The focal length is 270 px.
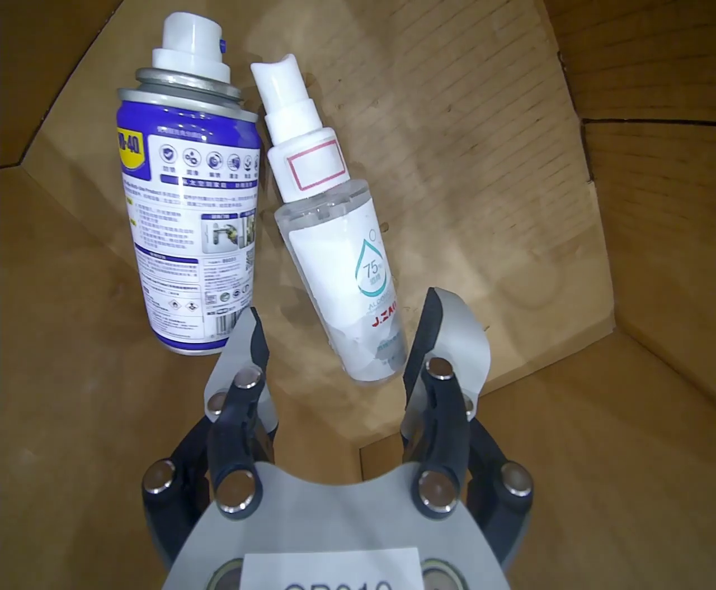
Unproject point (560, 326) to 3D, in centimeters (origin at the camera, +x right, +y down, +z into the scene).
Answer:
(13.7, 2.0, 17.3)

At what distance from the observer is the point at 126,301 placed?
13.0cm

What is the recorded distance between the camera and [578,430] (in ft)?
0.509

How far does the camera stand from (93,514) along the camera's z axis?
0.263 feet

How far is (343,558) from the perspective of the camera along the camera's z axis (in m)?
0.049

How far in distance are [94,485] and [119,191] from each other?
0.121 m

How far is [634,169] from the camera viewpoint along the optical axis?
102 mm

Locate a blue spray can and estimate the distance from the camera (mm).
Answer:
[189,224], 92 mm

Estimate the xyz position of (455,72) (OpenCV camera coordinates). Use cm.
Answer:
(4.2, -8.9, 10.3)

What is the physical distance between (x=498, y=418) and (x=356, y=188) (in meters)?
0.180

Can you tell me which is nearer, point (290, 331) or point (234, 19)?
point (234, 19)

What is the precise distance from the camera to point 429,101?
0.356 ft

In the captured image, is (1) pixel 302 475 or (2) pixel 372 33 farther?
(1) pixel 302 475

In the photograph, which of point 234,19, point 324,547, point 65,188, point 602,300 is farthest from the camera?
point 602,300

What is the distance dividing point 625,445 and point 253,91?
0.252 meters

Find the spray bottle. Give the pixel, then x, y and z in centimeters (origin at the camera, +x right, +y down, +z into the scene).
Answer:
[335, 245], at (-0.5, -1.7, 9.9)

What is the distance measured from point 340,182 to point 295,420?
0.157 meters

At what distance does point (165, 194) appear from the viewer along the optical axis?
3.39 inches

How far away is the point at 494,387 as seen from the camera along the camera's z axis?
19.9 cm
